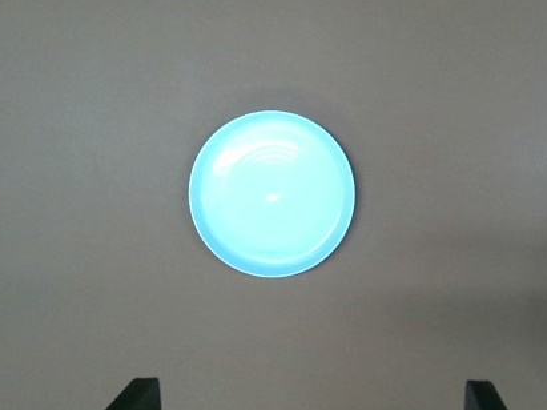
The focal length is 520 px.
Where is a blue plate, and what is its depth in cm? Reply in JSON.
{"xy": [270, 179], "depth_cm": 58.5}
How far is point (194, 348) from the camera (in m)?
0.603
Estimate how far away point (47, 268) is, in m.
0.599
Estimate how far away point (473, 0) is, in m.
0.578
